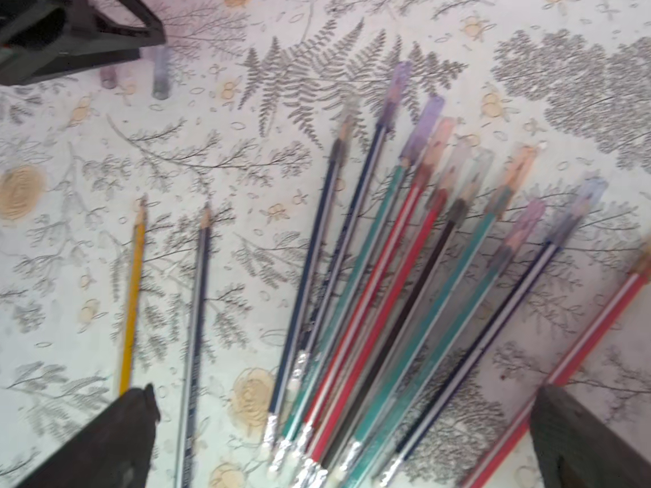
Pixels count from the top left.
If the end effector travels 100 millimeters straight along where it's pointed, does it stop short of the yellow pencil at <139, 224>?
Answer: Yes.
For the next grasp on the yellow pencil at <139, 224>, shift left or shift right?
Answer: Left.
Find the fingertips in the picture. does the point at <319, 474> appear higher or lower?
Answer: Lower.
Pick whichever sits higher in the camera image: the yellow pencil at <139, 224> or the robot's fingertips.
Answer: The yellow pencil at <139, 224>.
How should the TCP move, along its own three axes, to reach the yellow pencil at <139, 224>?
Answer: Left: 132 millimeters, then down: 40 millimeters, then forward: 152 millimeters.
